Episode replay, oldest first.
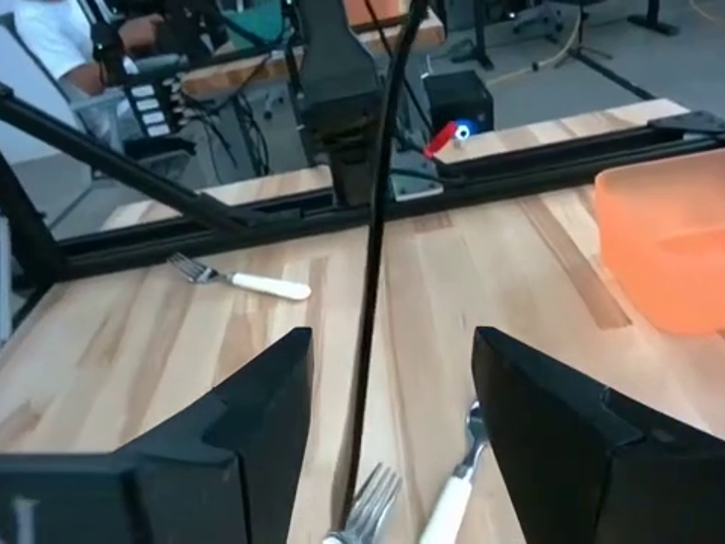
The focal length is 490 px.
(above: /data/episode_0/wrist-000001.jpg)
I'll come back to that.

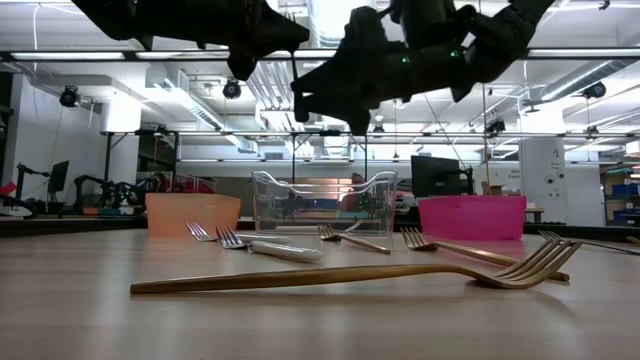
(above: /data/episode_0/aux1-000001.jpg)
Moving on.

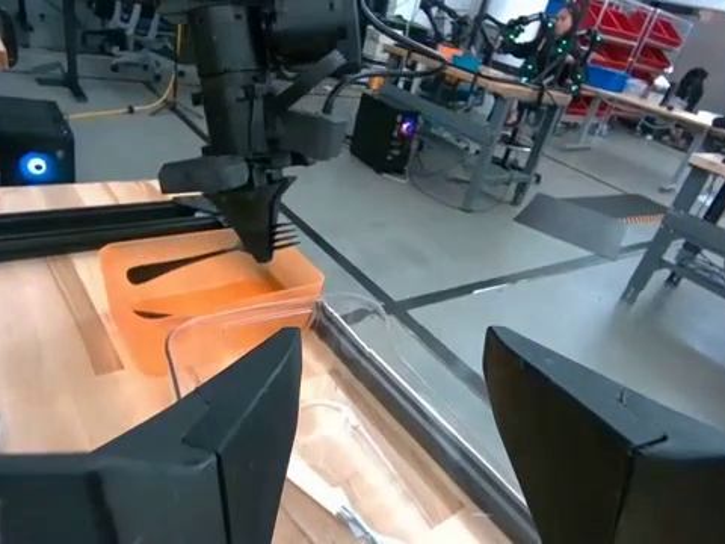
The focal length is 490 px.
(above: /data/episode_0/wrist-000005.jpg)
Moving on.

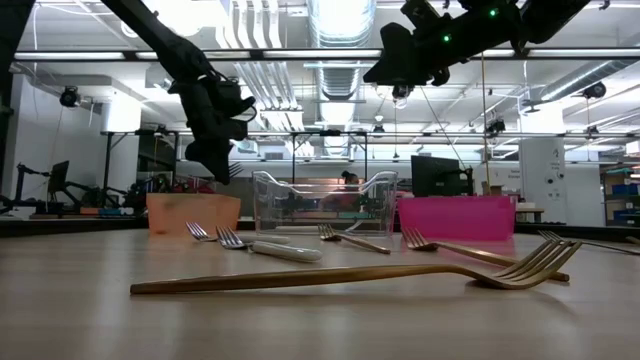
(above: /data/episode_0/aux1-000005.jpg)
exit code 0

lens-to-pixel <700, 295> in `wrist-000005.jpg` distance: 291 centimetres
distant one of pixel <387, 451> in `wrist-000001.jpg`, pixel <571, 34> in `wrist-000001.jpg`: Pixel <571, 34> in `wrist-000001.jpg`
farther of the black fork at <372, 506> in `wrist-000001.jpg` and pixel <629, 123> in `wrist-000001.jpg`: Pixel <629, 123> in `wrist-000001.jpg`
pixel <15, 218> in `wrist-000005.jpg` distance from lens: 54 centimetres
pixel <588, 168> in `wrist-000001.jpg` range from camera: 49 centimetres
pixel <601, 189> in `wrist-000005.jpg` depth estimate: 446 centimetres
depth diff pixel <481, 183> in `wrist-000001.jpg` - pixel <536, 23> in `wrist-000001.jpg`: -370 centimetres
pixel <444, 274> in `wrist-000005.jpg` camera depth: 250 centimetres
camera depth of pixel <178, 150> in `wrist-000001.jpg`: 171 centimetres
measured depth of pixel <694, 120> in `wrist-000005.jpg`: 457 centimetres
